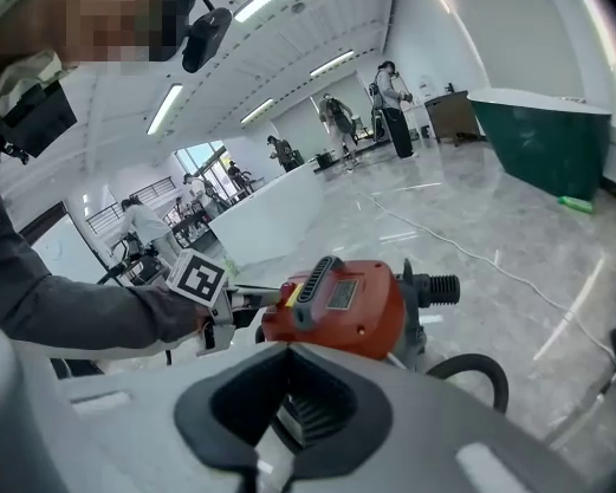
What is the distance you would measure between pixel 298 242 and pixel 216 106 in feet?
14.203

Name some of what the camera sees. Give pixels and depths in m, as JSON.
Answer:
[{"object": "red vacuum cleaner", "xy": [342, 302], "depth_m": 0.260}]

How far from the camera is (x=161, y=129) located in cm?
270.7

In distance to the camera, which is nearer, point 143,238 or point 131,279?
point 143,238

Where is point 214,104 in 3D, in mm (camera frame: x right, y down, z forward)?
(-2102, -3368, 3211)

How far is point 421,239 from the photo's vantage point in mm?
930

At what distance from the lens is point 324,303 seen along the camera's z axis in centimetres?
26.5

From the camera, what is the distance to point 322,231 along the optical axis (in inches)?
64.35

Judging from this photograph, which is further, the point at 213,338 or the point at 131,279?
the point at 131,279

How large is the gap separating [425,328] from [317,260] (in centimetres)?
82.2

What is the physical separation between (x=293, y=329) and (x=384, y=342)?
13.7 centimetres

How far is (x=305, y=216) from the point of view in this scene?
6.187 ft

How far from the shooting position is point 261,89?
373.6 centimetres

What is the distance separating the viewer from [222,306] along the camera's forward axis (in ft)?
0.839

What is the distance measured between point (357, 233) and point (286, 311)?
110.6 centimetres

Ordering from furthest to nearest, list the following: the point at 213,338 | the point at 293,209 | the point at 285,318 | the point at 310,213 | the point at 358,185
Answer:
1. the point at 358,185
2. the point at 310,213
3. the point at 293,209
4. the point at 285,318
5. the point at 213,338

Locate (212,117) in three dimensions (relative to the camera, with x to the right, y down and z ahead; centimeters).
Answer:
(-242.7, -342.4, 370.4)

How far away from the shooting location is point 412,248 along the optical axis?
907 millimetres
